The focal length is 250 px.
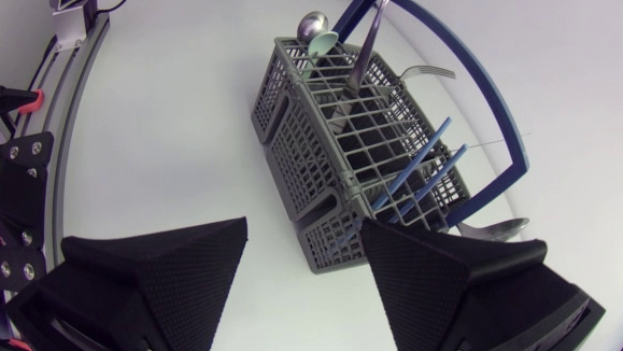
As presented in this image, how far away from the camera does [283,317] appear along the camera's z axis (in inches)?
8.27

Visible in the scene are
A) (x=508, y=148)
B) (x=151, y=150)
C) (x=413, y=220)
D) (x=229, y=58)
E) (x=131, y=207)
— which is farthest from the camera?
(x=229, y=58)

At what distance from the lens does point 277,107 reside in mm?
237

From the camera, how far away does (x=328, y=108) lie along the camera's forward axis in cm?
20.7

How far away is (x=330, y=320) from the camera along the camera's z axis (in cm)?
22.6

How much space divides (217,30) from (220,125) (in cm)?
22.3

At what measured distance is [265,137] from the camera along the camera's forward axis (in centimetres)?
27.4

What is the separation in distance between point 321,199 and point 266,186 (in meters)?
0.086

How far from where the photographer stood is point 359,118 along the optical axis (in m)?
0.207

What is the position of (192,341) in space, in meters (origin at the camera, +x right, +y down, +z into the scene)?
(-0.038, 0.054, 0.058)

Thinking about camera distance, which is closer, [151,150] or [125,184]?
[125,184]

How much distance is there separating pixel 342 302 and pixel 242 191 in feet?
0.533

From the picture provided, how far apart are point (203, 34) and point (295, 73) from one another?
26.8 centimetres

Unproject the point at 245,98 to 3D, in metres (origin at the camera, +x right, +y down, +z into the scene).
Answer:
(-0.090, -0.105, 0.314)

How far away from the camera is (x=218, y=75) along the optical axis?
0.313 metres

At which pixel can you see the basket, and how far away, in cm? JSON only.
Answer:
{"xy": [339, 150], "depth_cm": 17.5}

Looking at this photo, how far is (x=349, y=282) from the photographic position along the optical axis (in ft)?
0.835

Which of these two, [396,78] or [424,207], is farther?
[396,78]
